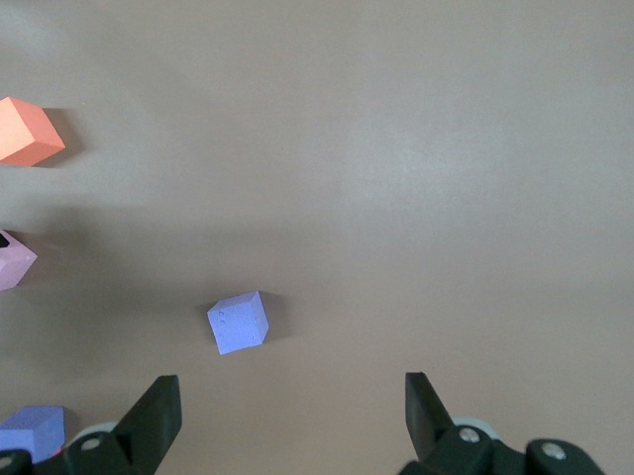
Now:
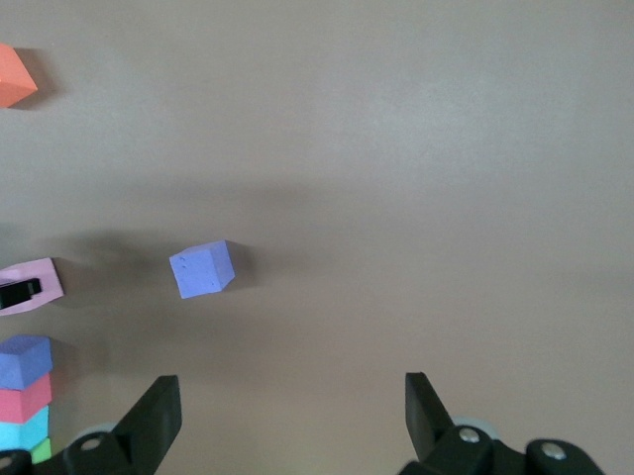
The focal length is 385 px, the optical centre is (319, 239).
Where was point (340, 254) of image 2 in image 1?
[376, 298]
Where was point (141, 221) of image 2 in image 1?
[169, 275]
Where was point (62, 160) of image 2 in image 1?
[87, 217]
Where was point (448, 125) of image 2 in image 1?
[473, 169]
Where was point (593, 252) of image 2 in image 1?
[617, 282]
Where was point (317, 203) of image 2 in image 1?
[351, 249]
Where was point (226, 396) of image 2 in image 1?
[259, 457]
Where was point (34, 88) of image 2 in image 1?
[61, 146]
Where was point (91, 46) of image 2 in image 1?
[123, 104]
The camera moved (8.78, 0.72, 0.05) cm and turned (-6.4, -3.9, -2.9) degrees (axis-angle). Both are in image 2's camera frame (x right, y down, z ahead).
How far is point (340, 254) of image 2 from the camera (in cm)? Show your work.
Match in image 1: (376, 298)
Lens distortion: small
With the camera's turn undone = (376, 298) rotated by (6.4, 3.9, 2.9) degrees = (400, 258)
Shift in x = 400 − 340 = 60 px
Pixels from centre = 400 − 319 = 81 px
Depth = (focal length × move right − pixels from centre × move ahead) / shift = (385 × 8.78 − 81 × 0.05) / 60 = (3380.3 − 4.05) / 60 = 3376.25 / 60 = 56.3 cm
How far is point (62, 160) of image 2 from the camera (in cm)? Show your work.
Match in image 1: (87, 217)
Lens distortion: small
With the camera's turn undone = (87, 217) rotated by (6.4, 3.9, 2.9) degrees = (121, 164)
Shift in x = 121 − 62 = 59 px
Pixels from centre = 121 − 319 = -198 px
Depth = (focal length × move right − pixels from centre × move ahead) / shift = (385 × 8.78 − (-198) × 0.05) / 59 = (3380.3 − (-9.9)) / 59 = 3390.2 / 59 = 57.5 cm
